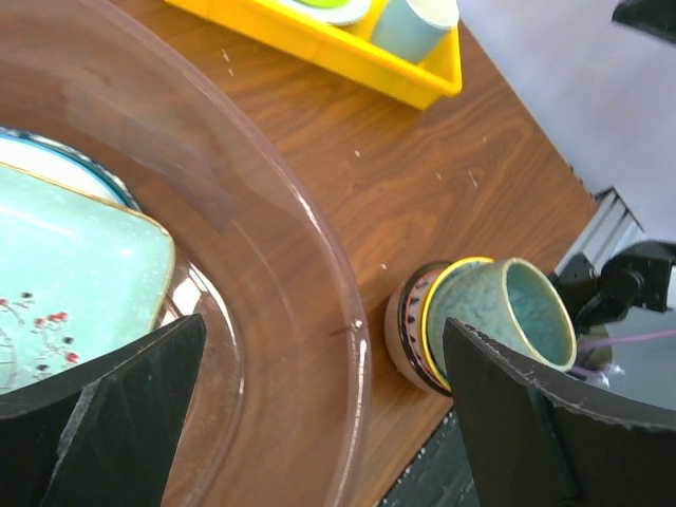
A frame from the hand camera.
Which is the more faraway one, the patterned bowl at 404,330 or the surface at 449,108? That's the surface at 449,108.
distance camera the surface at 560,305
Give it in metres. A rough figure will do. Estimated at 0.34 m.
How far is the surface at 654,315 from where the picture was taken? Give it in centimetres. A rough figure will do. Depth: 67 cm.
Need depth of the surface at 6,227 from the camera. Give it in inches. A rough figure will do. Roughly 10 in.
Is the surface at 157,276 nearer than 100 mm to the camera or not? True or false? False
